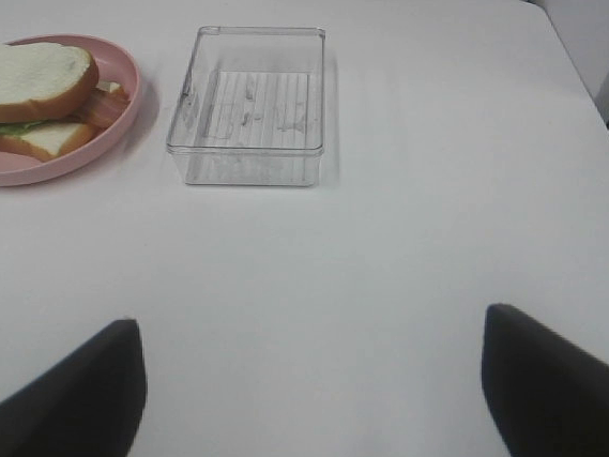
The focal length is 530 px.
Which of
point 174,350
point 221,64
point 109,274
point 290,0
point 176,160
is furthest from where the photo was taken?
point 290,0

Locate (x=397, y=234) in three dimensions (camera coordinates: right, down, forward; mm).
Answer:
(77, 5, 445)

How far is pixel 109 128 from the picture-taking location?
1.559ft

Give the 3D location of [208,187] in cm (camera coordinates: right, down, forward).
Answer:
(-8.6, -3.7, 47.9)

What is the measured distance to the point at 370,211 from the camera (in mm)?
460

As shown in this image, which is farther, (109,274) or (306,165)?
(306,165)

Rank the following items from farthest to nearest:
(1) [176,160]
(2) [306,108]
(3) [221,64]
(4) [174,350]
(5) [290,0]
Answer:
(5) [290,0] → (3) [221,64] → (2) [306,108] → (1) [176,160] → (4) [174,350]

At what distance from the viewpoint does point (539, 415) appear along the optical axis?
0.098m

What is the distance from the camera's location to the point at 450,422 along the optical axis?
1.148 ft

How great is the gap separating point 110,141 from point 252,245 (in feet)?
0.558

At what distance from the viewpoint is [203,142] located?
0.513m

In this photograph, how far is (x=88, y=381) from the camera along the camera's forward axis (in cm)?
9.3

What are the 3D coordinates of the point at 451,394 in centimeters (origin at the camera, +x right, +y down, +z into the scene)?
(9.7, 11.0, 36.1)

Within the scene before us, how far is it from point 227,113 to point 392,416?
33.2cm

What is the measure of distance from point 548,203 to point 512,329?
399 millimetres

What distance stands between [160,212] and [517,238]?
300 millimetres

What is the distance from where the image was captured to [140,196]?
471 mm

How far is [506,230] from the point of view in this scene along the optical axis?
0.446m

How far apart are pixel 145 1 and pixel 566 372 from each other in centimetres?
70.4

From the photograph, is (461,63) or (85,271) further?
(461,63)

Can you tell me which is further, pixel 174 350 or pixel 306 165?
pixel 306 165

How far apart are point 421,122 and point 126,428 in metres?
0.472

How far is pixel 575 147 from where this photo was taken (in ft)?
1.669
